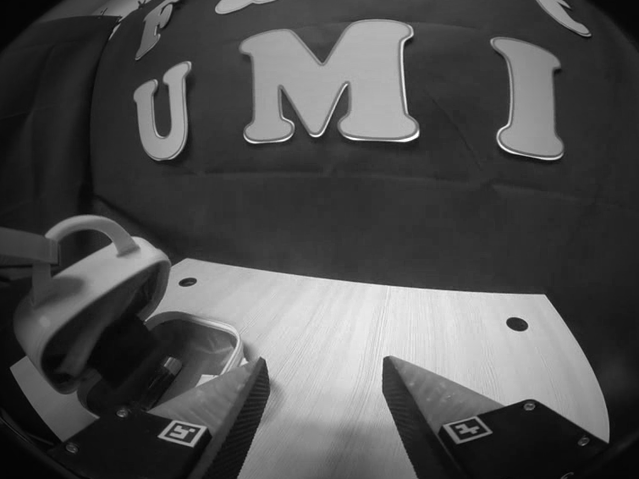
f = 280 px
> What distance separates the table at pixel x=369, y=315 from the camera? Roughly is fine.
54 cm
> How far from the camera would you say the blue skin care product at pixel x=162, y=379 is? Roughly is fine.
34 cm
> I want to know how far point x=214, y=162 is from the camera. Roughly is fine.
60 cm
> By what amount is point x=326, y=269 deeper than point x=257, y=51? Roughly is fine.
23 cm
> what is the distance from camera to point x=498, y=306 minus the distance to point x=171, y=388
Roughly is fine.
18 cm
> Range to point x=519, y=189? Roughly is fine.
43 cm
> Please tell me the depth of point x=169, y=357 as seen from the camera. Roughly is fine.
39 cm
